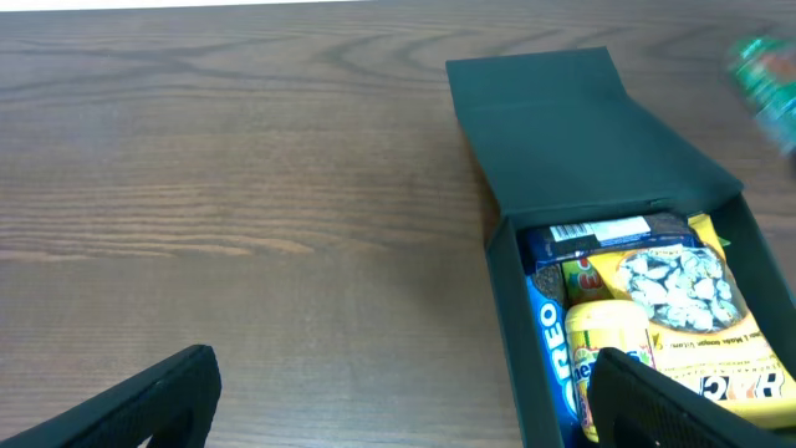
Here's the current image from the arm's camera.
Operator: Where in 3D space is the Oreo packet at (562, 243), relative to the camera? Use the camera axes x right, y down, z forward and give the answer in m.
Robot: (0.129, 0.015, 0.320)
